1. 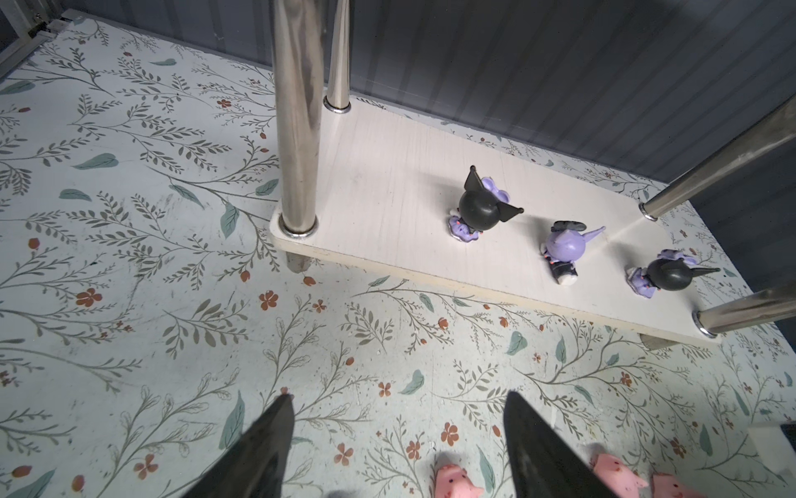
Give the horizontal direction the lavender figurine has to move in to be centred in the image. left
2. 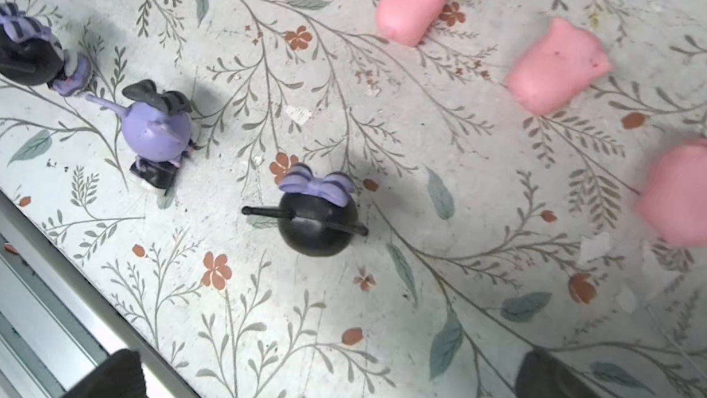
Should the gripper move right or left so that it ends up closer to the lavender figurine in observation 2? left
